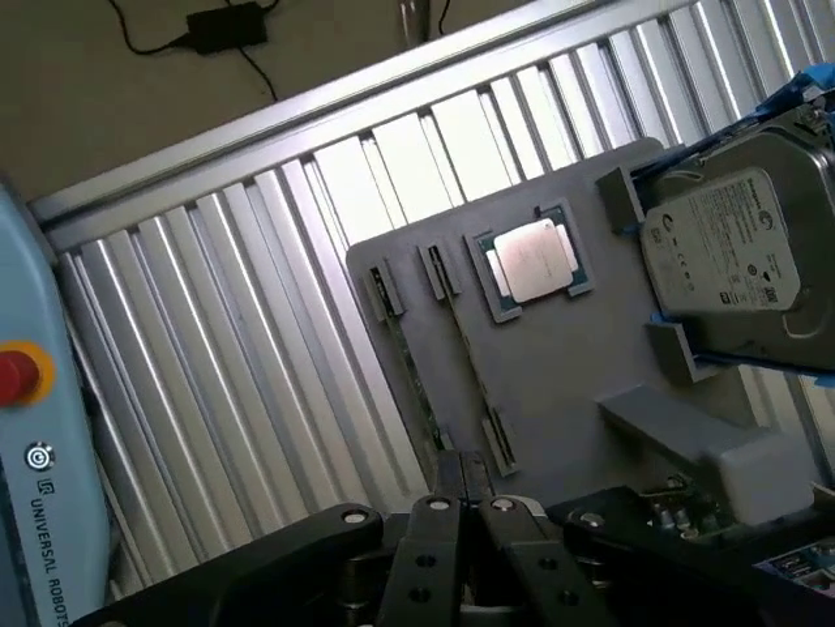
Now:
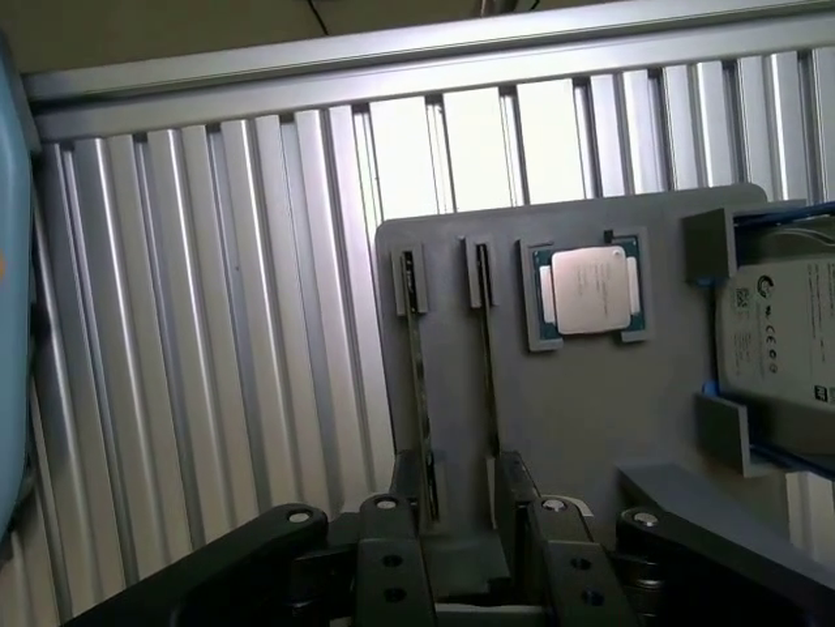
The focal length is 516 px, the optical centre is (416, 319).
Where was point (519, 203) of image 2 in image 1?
[458, 202]
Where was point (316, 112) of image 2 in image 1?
[271, 172]
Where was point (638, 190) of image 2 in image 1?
[555, 166]
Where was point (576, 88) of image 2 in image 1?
[481, 94]
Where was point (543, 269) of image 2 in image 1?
[489, 253]
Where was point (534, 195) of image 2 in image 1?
[468, 192]
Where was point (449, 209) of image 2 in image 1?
[402, 223]
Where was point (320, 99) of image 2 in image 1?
[271, 161]
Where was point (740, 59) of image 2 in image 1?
[610, 36]
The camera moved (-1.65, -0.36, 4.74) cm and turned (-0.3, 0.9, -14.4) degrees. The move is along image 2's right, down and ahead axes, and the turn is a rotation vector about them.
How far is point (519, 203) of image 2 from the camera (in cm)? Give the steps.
In image 1: (458, 202)
Lens distortion: small
Corrected for the turn = (458, 202) rotated by (0.3, -0.9, 14.4) degrees = (478, 212)
Shift in x = 478 - 519 = -41 px
Pixels from centre = 478 - 416 = 62 px
Depth = (focal length · move right - pixels from centre · move ahead) / shift = (516 · (-1.65) - 62 · 4.74) / (-41) = (-851.4 - 293.88) / (-41) = -1145.28 / (-41) = 27.9 cm
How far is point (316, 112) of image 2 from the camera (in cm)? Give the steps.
In image 1: (271, 172)
Lens distortion: small
Corrected for the turn = (271, 172) rotated by (0.3, -0.9, 14.4) degrees = (304, 136)
Shift in y = 136 - 112 = 24 px
Pixels from centre = 136 - 319 = -183 px
Depth = (focal length · move down - pixels from centre · move ahead) / shift = (516 · (-0.36) - (-183) · 4.74) / 24 = (-185.76 - (-867.42)) / 24 = 681.66 / 24 = 28.4 cm
